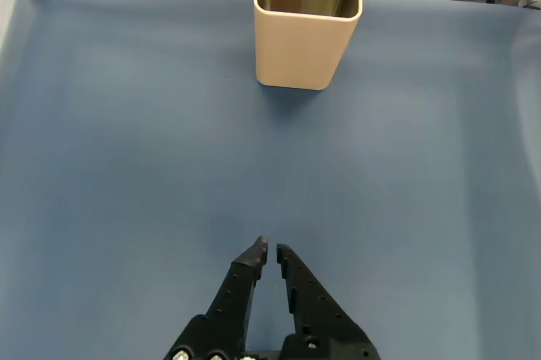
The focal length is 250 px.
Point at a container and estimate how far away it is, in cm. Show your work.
Pixel: (305, 47)
Edges: (254, 21), (358, 21)
Size in the image = 358 - 254 = 104 px
Actual size ≈ 7.5 cm
Depth = focal length × actual size / size in the image = 250 × 7.5 / 104 = 18.0 cm
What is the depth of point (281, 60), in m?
0.21
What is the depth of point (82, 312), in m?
0.20
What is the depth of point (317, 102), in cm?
24.3
